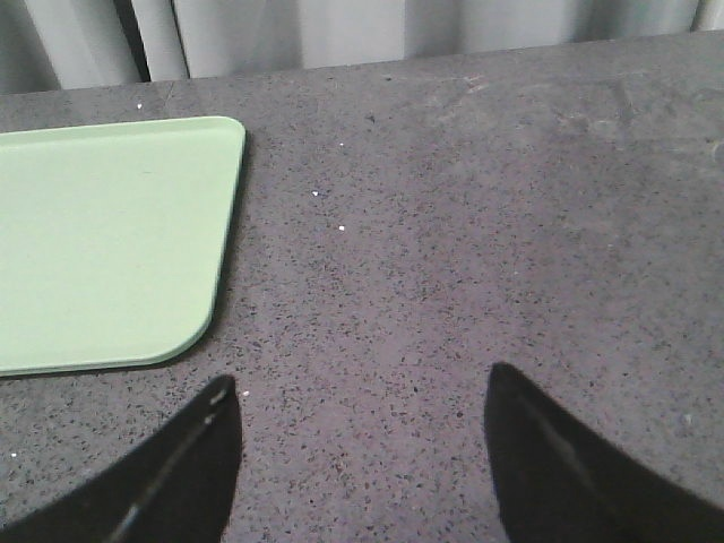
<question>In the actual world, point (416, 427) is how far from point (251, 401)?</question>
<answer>9.1 centimetres</answer>
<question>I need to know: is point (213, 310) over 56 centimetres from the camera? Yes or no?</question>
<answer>no</answer>
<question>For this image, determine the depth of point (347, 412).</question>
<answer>29.8 centimetres</answer>
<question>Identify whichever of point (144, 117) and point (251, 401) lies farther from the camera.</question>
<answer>point (144, 117)</answer>
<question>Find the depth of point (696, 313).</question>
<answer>32.7 centimetres</answer>
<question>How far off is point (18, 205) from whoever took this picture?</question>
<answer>44.1 centimetres</answer>
